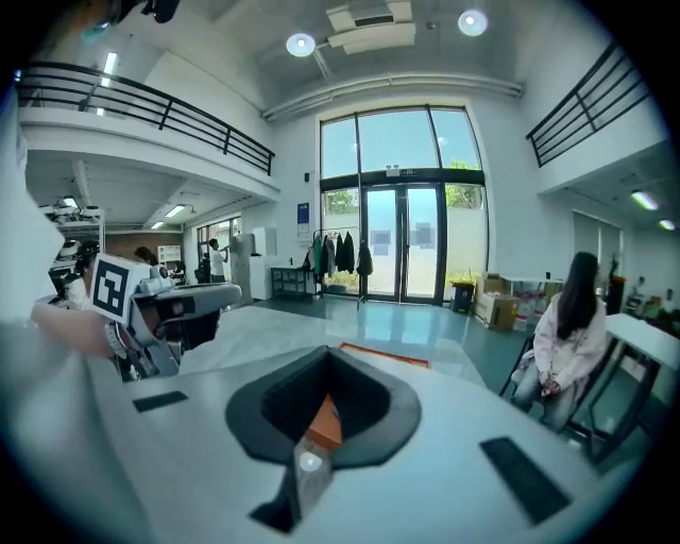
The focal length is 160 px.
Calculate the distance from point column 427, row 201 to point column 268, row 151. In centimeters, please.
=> 373.4 cm
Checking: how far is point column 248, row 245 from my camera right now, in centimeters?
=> 346.7 cm
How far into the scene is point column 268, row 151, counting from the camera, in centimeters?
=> 315.8 cm
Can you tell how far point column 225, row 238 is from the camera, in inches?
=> 185.3 in
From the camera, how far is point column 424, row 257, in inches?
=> 113.4 in
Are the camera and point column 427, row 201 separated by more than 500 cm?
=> No
